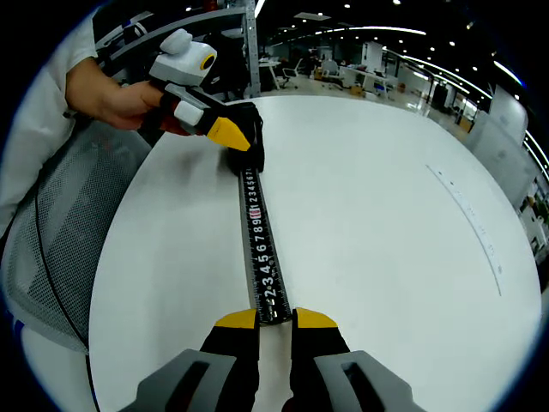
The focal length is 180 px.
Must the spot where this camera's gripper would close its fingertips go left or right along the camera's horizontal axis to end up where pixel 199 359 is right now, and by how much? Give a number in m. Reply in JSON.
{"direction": "left", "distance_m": 0.033}

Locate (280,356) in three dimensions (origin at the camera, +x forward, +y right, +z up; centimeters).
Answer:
(10.7, 0.2, -10.3)

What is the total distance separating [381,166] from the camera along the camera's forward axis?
0.806ft

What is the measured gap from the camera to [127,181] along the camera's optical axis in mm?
276

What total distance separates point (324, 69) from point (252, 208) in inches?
214.67

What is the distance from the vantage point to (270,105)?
46.6 cm

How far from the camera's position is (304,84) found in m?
3.51

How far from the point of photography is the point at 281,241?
170 millimetres

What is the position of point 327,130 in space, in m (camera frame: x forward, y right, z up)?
(0.332, 0.103, 0.178)

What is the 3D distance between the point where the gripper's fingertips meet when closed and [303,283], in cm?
2.6

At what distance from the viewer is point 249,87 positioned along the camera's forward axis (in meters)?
0.91

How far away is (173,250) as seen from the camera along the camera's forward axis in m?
0.16

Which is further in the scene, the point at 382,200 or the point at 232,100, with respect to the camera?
the point at 232,100

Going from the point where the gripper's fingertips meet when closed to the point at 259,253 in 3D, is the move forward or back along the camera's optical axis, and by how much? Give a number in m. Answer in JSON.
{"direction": "forward", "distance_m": 0.021}

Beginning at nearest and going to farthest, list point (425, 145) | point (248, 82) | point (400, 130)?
point (425, 145), point (400, 130), point (248, 82)

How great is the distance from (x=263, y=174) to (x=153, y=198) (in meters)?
0.17

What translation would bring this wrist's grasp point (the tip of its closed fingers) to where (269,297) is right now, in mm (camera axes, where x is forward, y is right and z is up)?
(-10, -9, 8)

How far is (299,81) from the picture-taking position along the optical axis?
3.69 m

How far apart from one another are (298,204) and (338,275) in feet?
0.29

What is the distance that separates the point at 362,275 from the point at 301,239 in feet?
0.22

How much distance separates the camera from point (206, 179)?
24.1 centimetres

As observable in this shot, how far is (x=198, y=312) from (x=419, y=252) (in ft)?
0.74

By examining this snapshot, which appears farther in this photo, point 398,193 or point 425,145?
point 425,145

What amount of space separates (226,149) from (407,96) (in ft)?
20.01

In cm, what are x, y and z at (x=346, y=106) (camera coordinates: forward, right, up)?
(46.9, 22.3, 35.8)

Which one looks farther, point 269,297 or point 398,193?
point 398,193

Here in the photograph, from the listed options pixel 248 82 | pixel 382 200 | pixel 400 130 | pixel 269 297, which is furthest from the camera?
pixel 248 82
